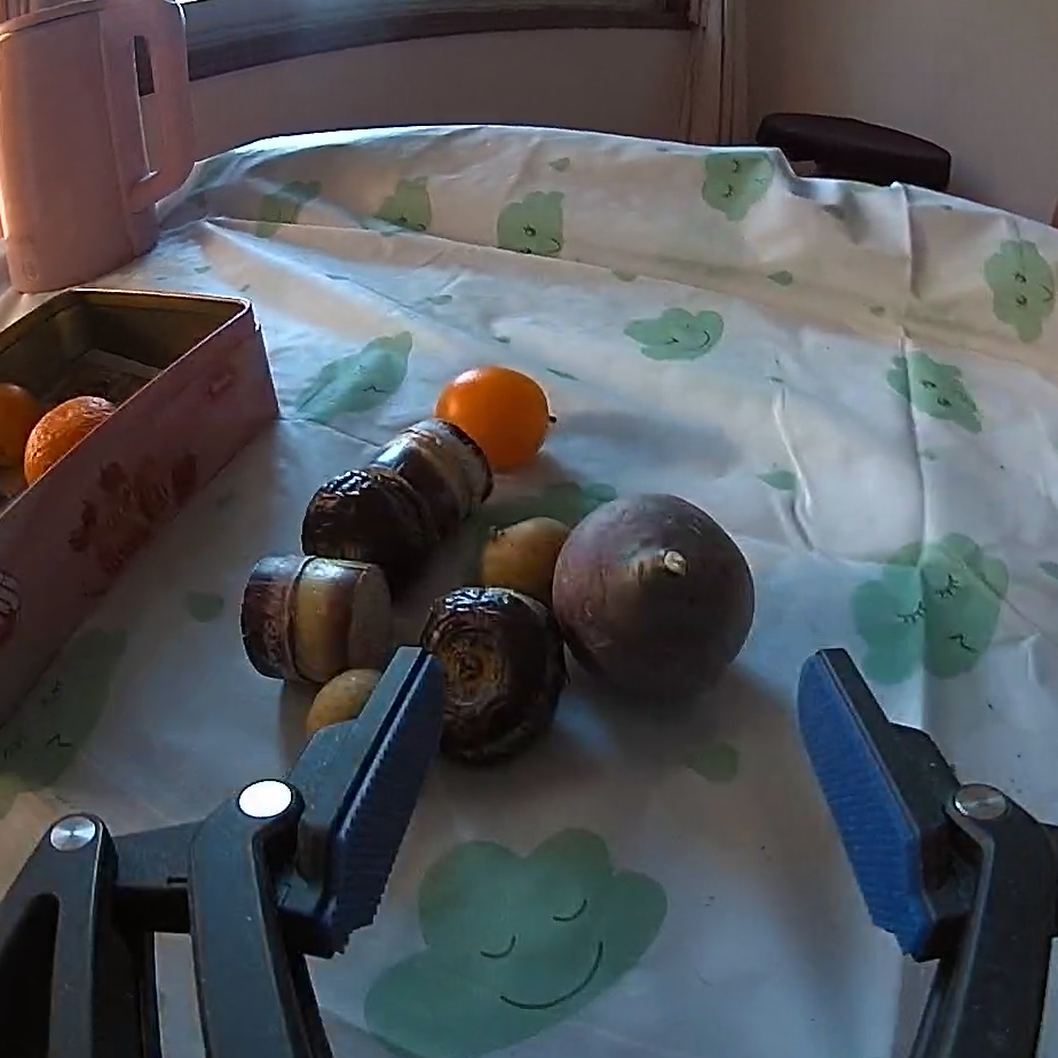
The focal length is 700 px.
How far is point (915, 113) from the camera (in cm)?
199.8
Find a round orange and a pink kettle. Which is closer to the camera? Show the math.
Round orange: at (491, 403), depth ~ 22.9 cm
Pink kettle: at (91, 83), depth ~ 32.9 cm
Comparison: 22.9 < 32.9
Closer: round orange
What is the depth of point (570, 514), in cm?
22.6
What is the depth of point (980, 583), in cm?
19.9
